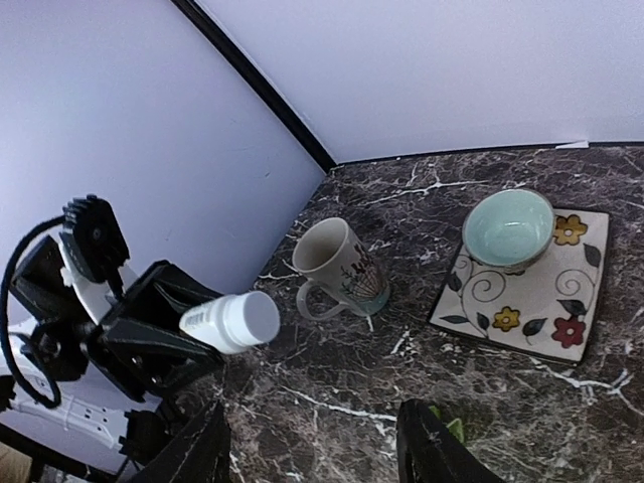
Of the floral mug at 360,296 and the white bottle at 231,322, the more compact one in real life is the white bottle.
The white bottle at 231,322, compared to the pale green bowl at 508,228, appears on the left side in the image.
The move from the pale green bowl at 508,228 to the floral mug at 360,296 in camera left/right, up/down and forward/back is 18.6 cm to the left, 9.3 cm down and 7.8 cm forward.
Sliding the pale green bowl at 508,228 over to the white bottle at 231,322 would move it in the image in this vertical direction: down.
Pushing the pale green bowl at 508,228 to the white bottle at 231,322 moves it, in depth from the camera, closer
